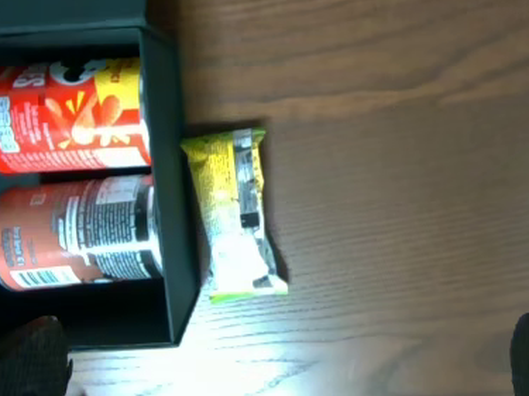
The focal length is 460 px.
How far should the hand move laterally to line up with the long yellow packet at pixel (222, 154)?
left: 0.042 m
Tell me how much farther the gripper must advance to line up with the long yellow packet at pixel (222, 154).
0.215 m
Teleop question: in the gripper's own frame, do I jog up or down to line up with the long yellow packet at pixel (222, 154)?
down
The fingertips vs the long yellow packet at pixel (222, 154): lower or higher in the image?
lower
